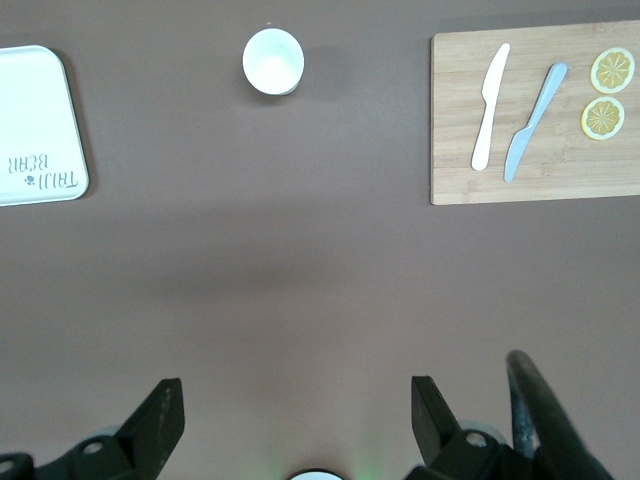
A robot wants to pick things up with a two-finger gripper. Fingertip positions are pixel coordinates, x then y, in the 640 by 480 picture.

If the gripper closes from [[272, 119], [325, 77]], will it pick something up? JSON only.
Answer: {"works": false, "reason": "slips"}

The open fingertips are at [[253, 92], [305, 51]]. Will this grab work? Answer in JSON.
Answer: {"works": true}

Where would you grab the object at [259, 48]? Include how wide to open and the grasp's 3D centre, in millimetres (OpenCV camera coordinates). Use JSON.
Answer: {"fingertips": [[251, 88], [306, 51]], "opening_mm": 90, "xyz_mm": [-60, -234, 526]}

